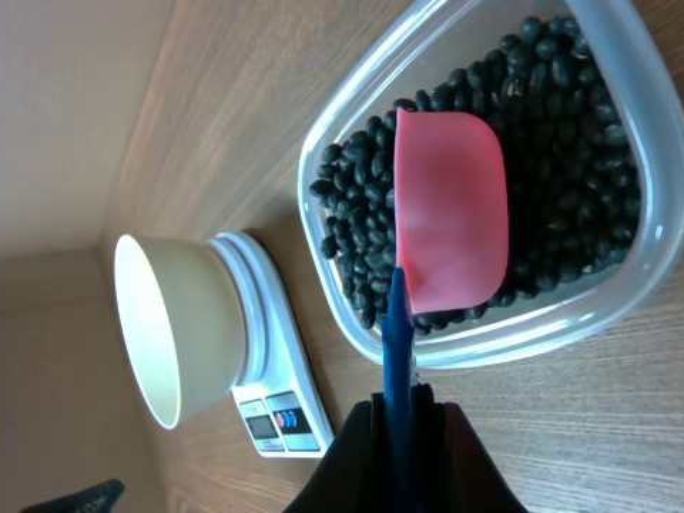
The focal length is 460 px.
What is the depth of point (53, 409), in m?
0.925
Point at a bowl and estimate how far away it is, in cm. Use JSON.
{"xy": [446, 33], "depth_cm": 15.7}
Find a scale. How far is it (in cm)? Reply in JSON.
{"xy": [275, 394], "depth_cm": 40.8}
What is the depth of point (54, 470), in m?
0.901
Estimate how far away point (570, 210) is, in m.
0.168
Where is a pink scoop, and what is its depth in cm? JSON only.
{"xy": [449, 164], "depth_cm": 13.8}
